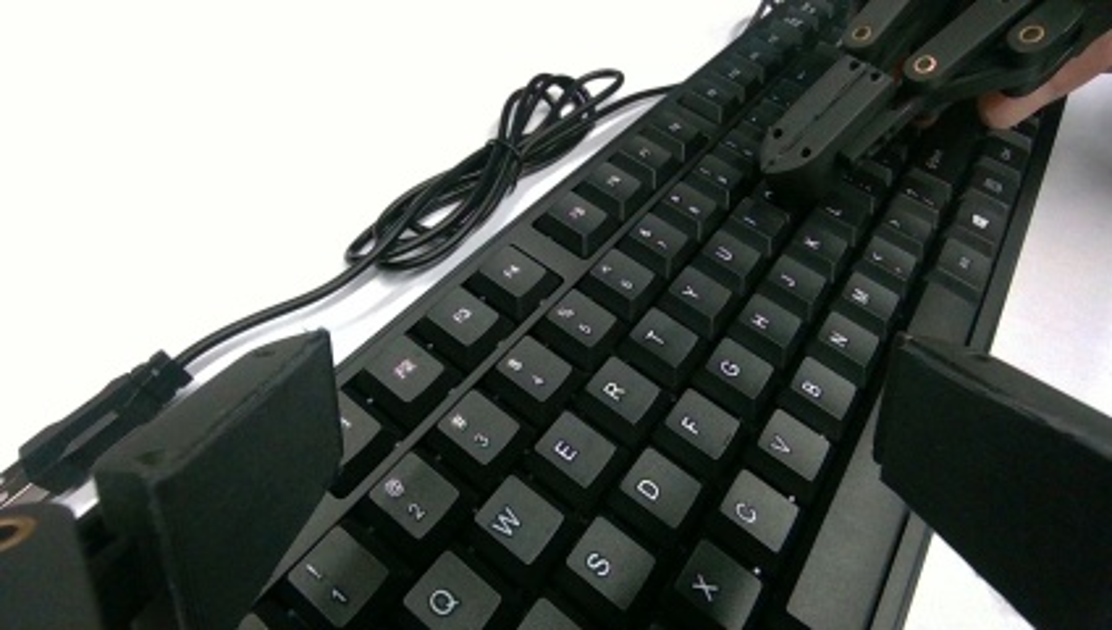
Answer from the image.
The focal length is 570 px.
(1) Wider than 3 cm? I mean one of the letter keys. Answer yes or no.
Solution: no
